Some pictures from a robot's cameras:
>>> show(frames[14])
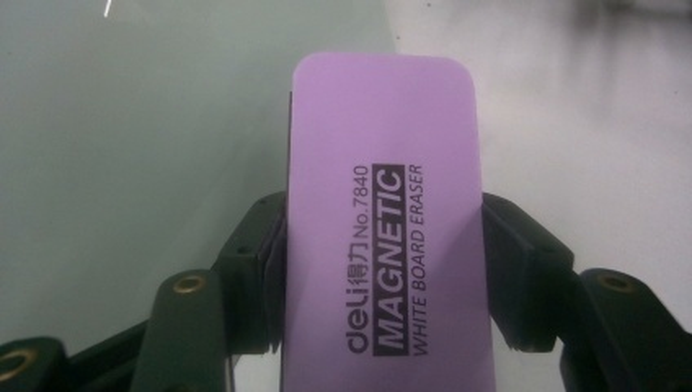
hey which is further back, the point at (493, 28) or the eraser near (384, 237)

the point at (493, 28)

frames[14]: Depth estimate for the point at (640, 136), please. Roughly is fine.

21cm

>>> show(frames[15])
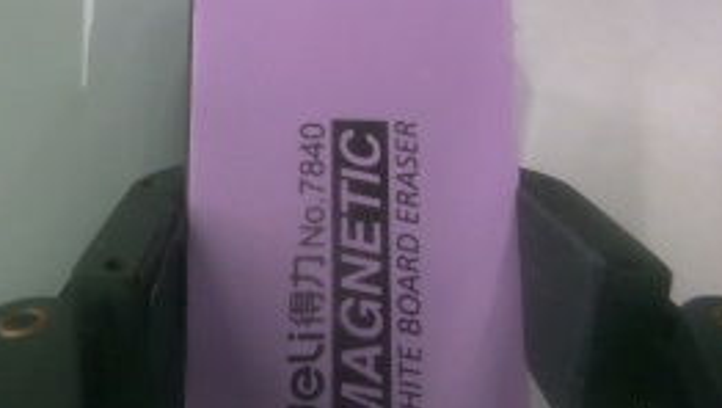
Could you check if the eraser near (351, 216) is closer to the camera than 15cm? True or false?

true

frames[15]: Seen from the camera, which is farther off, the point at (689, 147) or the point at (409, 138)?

the point at (689, 147)

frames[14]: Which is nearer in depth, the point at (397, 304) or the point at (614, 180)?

the point at (397, 304)

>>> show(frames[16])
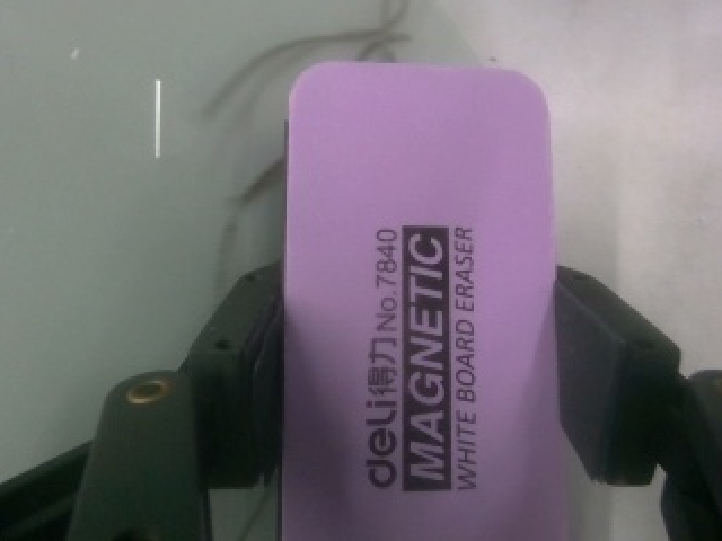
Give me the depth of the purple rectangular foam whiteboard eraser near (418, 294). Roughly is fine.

8cm

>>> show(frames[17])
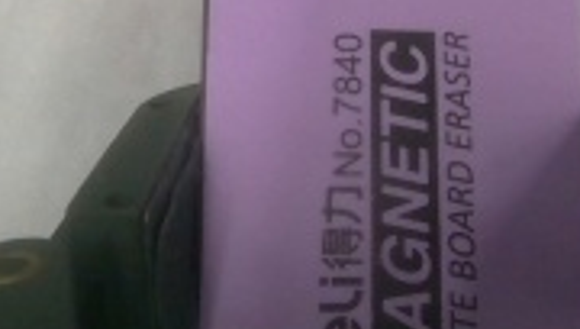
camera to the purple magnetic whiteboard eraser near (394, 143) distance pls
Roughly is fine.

8cm

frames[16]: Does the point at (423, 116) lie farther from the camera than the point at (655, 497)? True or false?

false

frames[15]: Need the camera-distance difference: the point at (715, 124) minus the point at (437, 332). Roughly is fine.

11cm

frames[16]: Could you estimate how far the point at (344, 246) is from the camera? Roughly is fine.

8cm

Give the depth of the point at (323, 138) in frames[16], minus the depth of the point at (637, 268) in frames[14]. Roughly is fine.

-9cm

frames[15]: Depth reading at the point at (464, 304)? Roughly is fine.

8cm

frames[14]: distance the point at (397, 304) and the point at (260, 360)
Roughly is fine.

9cm

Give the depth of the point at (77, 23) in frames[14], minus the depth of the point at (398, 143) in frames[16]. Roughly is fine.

16cm

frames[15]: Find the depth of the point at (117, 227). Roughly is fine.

7cm

